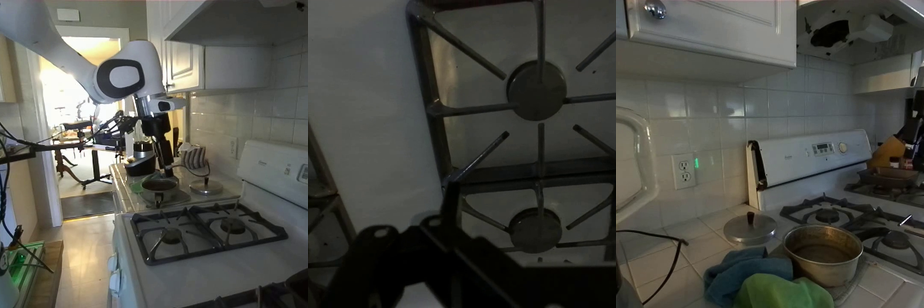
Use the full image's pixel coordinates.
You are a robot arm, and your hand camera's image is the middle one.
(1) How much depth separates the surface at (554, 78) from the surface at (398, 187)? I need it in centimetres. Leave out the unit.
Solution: 9.2
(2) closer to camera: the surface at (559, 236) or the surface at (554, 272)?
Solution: surface at (554, 272)
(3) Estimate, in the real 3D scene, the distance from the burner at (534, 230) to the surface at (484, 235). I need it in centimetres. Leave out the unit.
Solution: 7.9
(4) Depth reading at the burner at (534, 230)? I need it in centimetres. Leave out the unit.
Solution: 46.5
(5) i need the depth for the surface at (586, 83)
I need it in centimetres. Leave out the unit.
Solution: 35.8
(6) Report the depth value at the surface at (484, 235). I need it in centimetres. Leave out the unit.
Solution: 48.8
